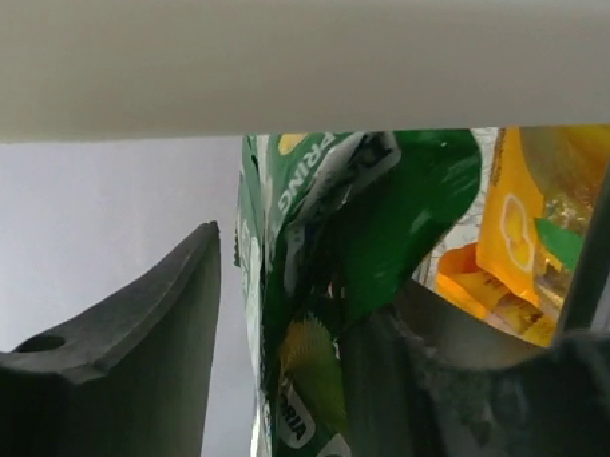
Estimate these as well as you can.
1. Identify whether the green candy bag at (x=353, y=197) is left or right of the gripper in the image.
right
